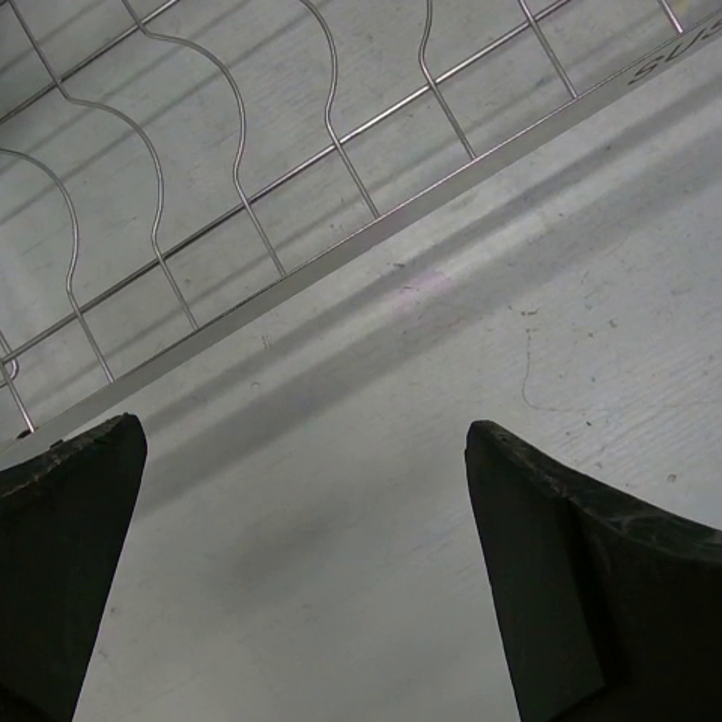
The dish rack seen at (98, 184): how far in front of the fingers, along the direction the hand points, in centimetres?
15.5
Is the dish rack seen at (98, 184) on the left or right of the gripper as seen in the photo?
left
